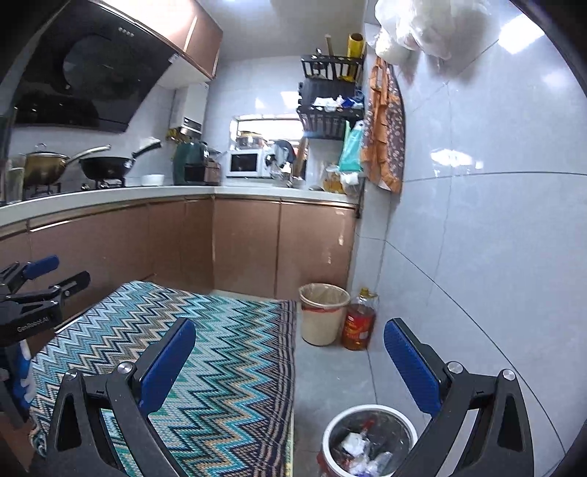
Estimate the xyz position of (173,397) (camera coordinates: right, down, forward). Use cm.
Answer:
(-19.8, 24.1, 28.9)

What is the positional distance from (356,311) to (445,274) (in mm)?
676

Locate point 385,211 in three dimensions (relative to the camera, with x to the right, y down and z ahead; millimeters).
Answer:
(486, -223, 1064)

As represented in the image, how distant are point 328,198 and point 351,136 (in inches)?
15.12

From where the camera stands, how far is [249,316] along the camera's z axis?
0.572 meters

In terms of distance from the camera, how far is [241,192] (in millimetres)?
1342

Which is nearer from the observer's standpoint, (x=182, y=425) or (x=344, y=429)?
(x=182, y=425)

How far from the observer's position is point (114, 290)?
25.46 inches

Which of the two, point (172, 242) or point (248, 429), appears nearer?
point (248, 429)

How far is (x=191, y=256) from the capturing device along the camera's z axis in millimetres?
1203

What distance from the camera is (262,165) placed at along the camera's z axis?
1.770 meters

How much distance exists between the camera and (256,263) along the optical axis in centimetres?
144.8

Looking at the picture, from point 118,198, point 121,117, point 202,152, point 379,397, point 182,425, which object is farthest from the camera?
point 202,152

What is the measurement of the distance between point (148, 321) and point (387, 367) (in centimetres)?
87.1

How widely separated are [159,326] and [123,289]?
270 millimetres

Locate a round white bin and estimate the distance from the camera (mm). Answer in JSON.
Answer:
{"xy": [368, 439], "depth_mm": 472}

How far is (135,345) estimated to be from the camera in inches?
15.17

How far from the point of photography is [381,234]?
1.103 metres
